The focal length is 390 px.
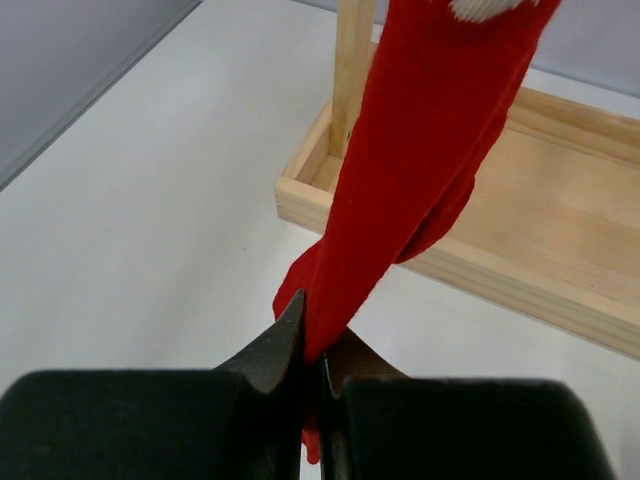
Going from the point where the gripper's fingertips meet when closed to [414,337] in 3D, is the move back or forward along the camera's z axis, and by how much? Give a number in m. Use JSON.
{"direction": "forward", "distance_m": 0.191}

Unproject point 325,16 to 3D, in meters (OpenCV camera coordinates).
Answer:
(0.008, -0.333, 0.570)

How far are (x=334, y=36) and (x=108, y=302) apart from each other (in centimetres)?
44.9

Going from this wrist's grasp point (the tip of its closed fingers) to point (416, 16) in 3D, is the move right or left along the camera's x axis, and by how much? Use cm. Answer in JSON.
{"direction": "right", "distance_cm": 1.8}

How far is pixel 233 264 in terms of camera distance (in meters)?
0.37

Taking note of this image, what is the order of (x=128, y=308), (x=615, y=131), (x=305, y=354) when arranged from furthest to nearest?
1. (x=615, y=131)
2. (x=128, y=308)
3. (x=305, y=354)

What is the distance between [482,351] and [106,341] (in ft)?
1.06

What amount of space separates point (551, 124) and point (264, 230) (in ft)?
1.11

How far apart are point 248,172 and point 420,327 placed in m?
0.24

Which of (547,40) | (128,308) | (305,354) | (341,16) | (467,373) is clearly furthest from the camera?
(547,40)

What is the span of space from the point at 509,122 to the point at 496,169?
0.07m

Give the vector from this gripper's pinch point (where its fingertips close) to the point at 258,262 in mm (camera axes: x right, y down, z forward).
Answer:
(-55, -2, 225)

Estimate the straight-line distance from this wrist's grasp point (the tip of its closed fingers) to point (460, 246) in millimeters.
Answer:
215

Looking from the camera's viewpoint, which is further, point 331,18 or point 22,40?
point 331,18

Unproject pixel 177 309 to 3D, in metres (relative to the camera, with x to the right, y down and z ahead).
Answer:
(-0.128, 0.059, 0.350)

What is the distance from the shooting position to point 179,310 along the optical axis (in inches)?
13.78

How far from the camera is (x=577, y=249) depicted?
37.9 centimetres

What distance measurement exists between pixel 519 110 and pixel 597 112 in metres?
0.07

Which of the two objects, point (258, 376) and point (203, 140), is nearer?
point (258, 376)

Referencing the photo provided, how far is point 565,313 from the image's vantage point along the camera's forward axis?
321 millimetres

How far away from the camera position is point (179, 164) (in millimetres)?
432

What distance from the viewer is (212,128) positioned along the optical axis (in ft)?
1.50

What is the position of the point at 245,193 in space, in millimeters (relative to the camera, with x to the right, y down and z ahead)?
(-78, -53, 414)

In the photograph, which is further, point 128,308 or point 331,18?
point 331,18

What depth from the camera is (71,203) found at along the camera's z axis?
40.6cm

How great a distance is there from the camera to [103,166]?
1.412 ft

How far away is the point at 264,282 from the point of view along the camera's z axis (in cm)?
36.4
